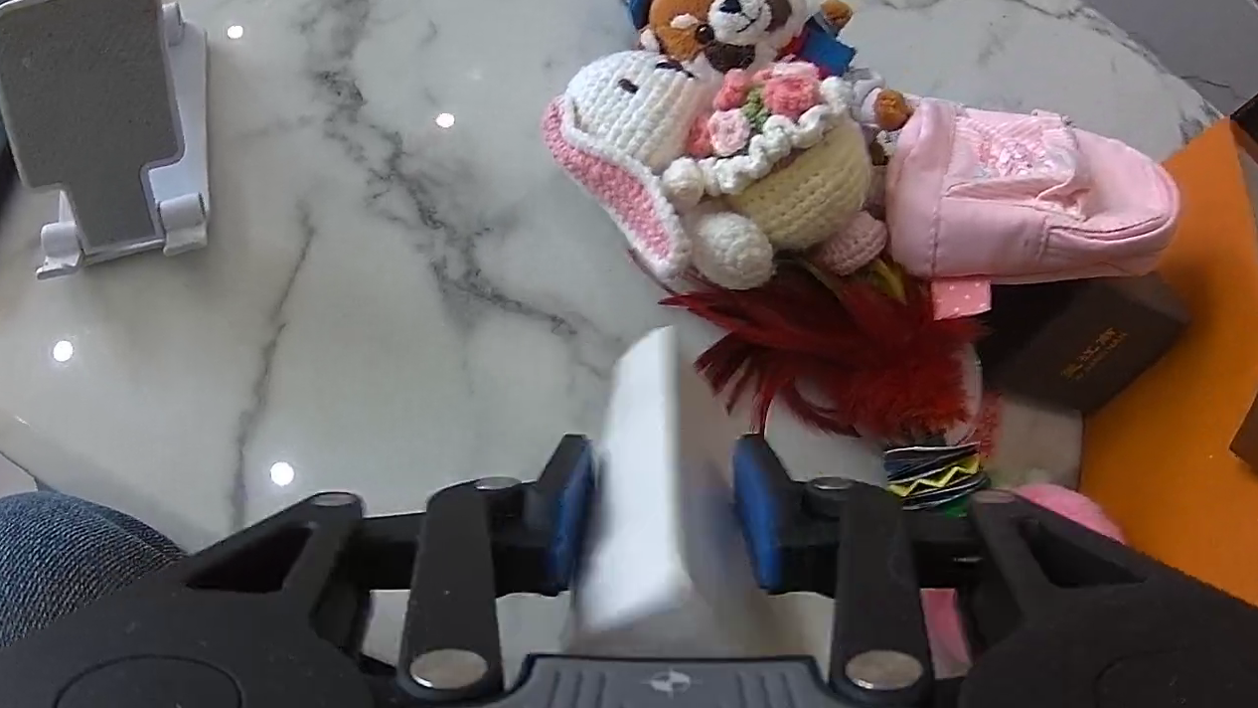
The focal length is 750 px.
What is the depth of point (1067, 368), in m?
0.293
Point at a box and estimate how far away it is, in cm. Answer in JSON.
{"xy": [1064, 346], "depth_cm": 28.3}
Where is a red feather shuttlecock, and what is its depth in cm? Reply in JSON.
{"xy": [861, 355], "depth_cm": 25.8}
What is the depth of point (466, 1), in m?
0.315
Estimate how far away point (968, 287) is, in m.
0.257
